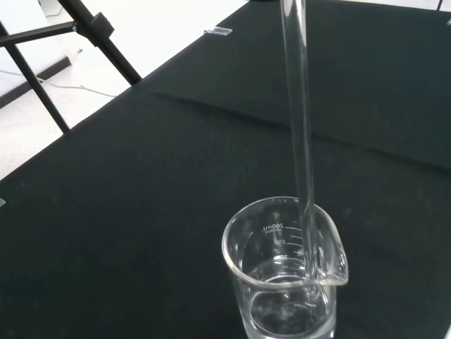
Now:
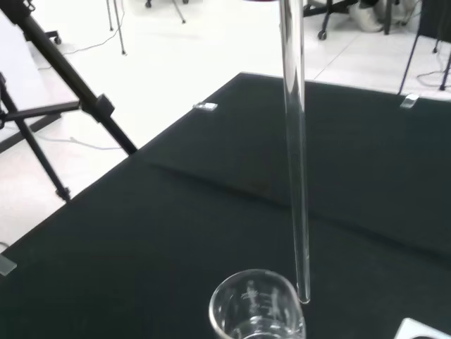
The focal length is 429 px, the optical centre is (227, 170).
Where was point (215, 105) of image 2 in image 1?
[229, 30]
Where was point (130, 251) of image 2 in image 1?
[132, 187]
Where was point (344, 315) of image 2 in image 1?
[387, 256]
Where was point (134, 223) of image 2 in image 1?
[137, 156]
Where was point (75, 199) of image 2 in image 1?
[71, 132]
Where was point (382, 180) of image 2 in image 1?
[429, 104]
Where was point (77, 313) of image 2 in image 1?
[72, 253]
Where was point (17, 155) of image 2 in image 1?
[27, 104]
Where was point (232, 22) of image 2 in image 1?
out of view
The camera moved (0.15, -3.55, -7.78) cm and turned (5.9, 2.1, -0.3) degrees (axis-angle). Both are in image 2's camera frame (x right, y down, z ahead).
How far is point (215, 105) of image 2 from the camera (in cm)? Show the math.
Same point in image 1: (229, 30)
Lens distortion: small
Without the rotation = (229, 30) rotated by (-5.9, -2.1, 0.3) degrees = (214, 77)
Disparity in y = 77 - 105 = -28 px
Pixels from centre = 77 - 170 = -93 px
Depth = (focal length × move down - pixels from centre × move ahead) / disparity = (429 × (-3.55) - (-93) × (-7.78)) / (-28) = (-1522.95 - 723.54) / (-28) = -2246.49 / (-28) = 80.2 cm
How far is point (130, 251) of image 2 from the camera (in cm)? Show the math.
Same point in image 1: (132, 187)
Lens distortion: small
Without the rotation = (132, 187) rotated by (-5.9, -2.1, 0.3) degrees = (114, 231)
Disparity in y = 231 - 251 = -20 px
Pixels from centre = 231 - 170 = 61 px
Depth = (focal length × move down - pixels from centre × move ahead) / disparity = (429 × (-3.55) - 61 × (-7.78)) / (-20) = (-1522.95 - (-474.58)) / (-20) = -1048.37 / (-20) = 52.4 cm
